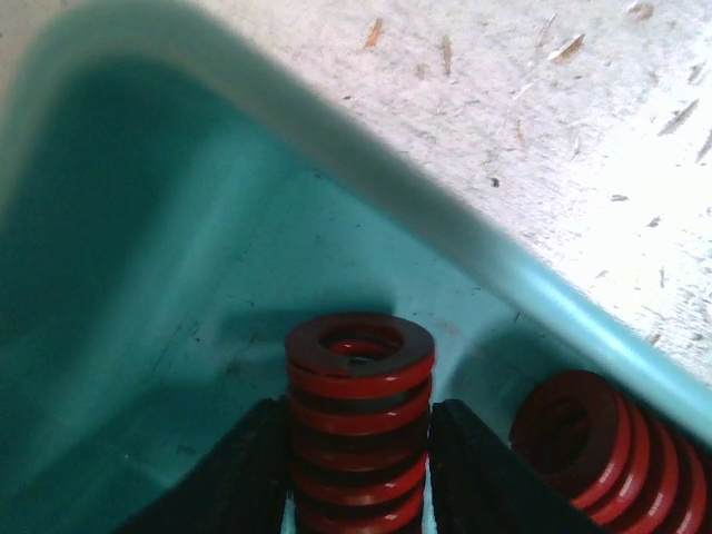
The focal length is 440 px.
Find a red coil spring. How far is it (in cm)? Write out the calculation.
Pixel: (359, 367)
Opposite edges: (292, 423), (427, 423)
Size in the image = 427 - 292 = 135 px
True size ≈ 2.7 cm
Distance from the camera = focal length × true size / size in the image = 440 × 2.7 / 135 = 8.8 cm
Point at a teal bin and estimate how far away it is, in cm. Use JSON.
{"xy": [194, 208], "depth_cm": 9.3}
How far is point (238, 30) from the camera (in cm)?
8.9
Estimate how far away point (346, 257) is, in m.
0.10
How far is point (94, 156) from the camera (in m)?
0.09
